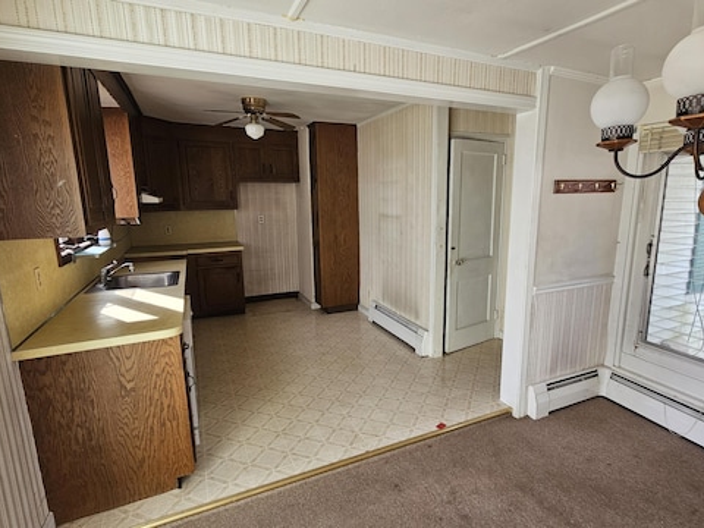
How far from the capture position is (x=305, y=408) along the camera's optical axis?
281 centimetres

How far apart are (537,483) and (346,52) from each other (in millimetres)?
2459

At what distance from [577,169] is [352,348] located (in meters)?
2.56

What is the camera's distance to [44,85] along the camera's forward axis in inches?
64.1

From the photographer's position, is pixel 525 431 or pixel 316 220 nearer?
pixel 525 431

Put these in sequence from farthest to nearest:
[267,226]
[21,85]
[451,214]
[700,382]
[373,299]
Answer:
[267,226] → [373,299] → [451,214] → [700,382] → [21,85]

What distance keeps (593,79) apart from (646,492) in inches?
97.8

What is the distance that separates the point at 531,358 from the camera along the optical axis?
258cm

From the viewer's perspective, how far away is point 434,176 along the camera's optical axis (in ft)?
11.1

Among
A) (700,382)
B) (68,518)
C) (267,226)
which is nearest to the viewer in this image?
(68,518)

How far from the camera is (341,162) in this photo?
472 centimetres

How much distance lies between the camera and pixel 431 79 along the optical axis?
78.6 inches

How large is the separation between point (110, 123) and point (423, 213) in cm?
273

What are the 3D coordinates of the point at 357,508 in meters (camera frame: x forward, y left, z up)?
(1.91, -0.03, -1.23)

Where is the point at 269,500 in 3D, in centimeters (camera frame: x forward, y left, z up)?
(199, 42, -123)

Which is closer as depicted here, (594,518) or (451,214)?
(594,518)

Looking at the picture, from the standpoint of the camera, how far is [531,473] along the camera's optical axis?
2.08 metres

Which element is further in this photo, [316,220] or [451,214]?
[316,220]

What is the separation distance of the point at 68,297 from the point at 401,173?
2.92 metres

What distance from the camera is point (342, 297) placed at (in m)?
5.02

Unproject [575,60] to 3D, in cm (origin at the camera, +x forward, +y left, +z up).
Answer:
(217, -134, 122)

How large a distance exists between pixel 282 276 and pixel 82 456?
12.9 ft

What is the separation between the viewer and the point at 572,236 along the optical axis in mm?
2553
